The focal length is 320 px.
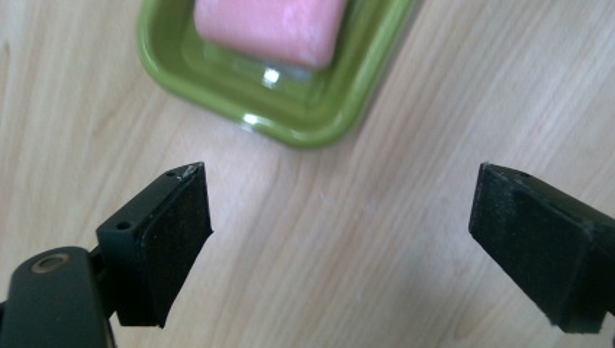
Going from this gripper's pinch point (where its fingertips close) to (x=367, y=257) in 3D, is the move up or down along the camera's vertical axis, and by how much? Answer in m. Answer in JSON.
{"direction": "down", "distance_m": 0.043}

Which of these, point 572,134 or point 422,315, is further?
point 422,315

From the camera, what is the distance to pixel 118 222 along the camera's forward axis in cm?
6.4

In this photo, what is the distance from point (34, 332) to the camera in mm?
46

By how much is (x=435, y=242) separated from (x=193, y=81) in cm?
13.9

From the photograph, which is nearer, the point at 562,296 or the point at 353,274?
the point at 562,296

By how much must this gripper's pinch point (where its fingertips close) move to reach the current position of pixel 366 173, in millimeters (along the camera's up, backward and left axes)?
(2, -47, -20)

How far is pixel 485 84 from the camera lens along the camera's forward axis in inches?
5.76

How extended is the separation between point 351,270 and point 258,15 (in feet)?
0.428

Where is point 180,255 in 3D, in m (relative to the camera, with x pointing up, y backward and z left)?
(-0.020, -0.078, 0.032)

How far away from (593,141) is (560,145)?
0.015 m

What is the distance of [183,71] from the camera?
0.415ft

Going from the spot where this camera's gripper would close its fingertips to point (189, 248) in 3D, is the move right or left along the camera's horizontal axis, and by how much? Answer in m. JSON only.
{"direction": "left", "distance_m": 0.041}

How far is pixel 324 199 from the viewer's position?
0.163 metres

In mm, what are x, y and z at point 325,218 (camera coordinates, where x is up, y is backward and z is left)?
(-23, -166, -9)

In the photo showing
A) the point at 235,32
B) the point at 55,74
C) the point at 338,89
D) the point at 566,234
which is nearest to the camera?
the point at 566,234

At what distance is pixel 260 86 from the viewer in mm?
141

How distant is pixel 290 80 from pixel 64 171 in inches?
5.41

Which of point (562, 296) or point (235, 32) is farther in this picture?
point (235, 32)

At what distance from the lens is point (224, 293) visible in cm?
18.0

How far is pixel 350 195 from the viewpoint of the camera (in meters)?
0.162

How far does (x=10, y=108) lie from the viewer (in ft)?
0.552

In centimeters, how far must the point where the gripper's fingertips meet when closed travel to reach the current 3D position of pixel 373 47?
5.0

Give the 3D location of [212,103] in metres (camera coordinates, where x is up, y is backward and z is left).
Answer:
(0.027, -0.119, 0.036)

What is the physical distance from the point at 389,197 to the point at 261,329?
107 millimetres

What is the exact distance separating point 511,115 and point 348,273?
11.3 centimetres

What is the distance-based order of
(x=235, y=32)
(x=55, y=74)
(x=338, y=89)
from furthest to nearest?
(x=55, y=74), (x=338, y=89), (x=235, y=32)
